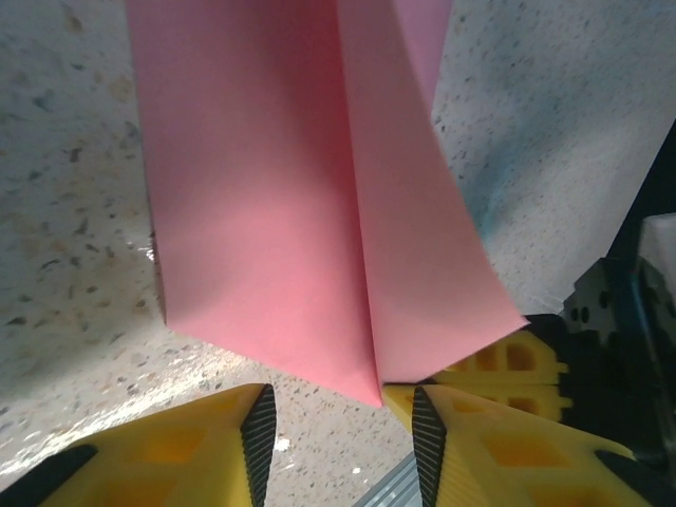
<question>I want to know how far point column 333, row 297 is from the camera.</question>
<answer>The camera is separated from point column 333, row 297 by 14.7 centimetres.</answer>
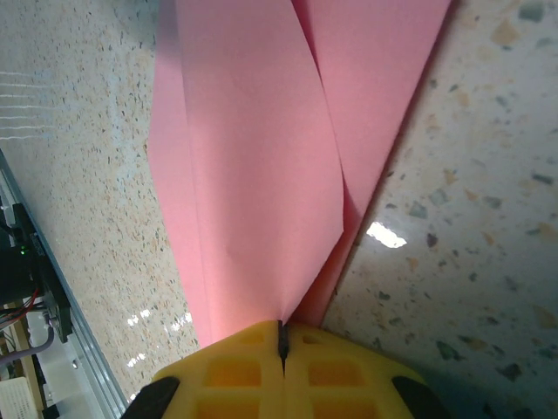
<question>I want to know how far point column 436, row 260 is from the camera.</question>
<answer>The camera is separated from point column 436, row 260 by 6.0 centimetres.</answer>
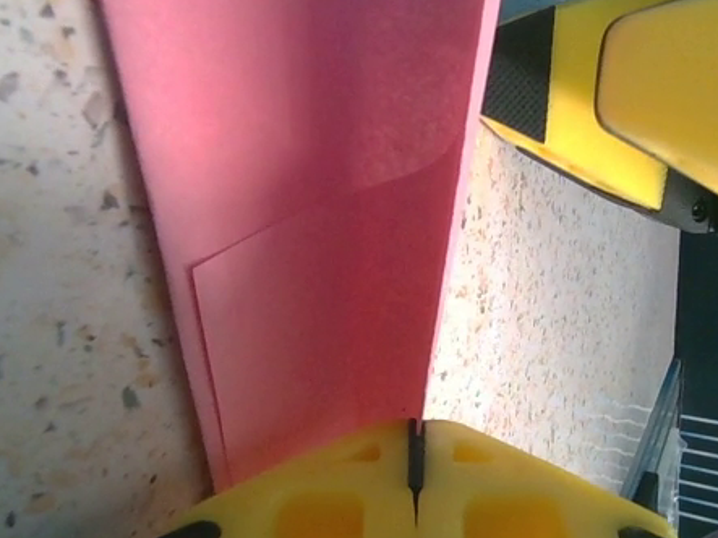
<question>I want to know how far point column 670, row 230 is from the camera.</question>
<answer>The camera is separated from point column 670, row 230 by 49.0 centimetres.</answer>
